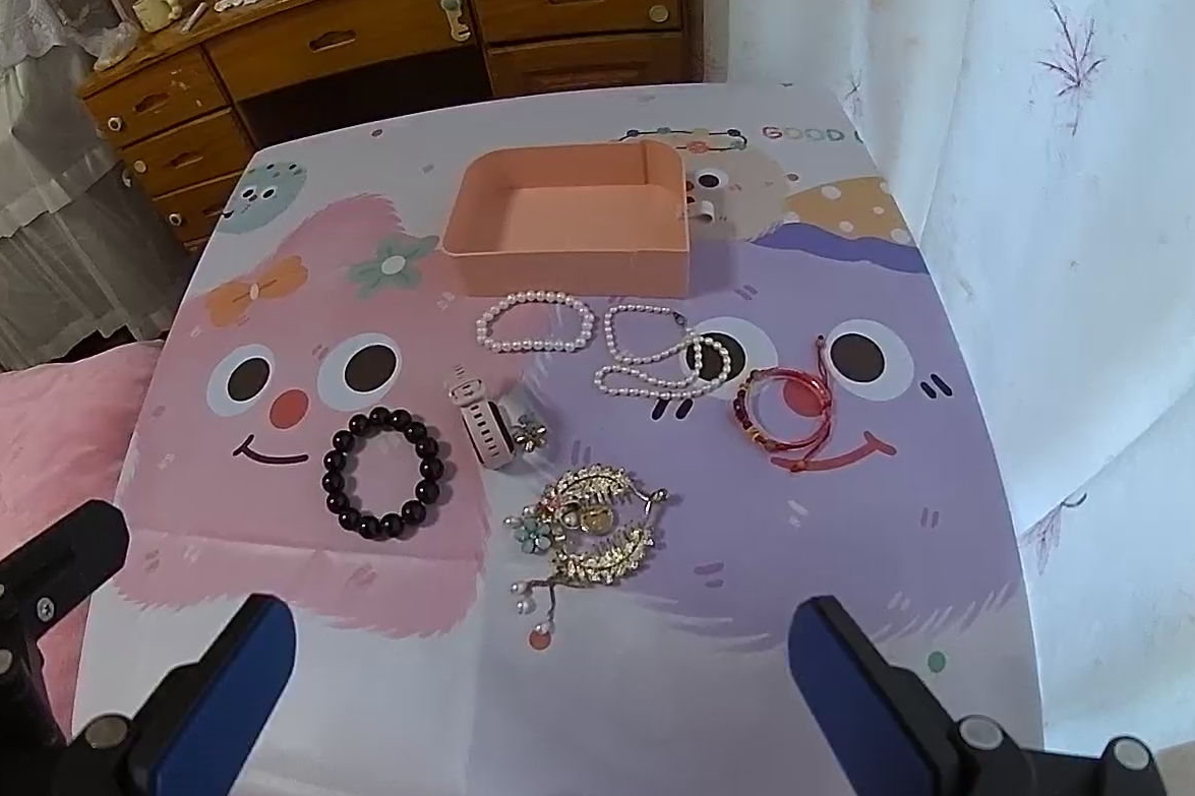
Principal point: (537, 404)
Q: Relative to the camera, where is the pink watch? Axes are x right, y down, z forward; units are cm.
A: -3.4, 0.0, 40.1
